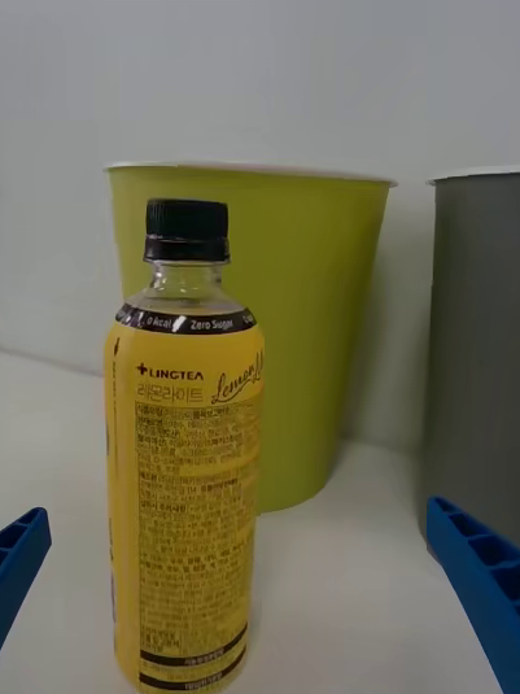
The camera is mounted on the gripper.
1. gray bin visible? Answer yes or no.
yes
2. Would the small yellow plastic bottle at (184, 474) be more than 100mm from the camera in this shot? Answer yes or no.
yes
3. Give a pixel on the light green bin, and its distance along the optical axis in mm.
(278, 330), 314mm
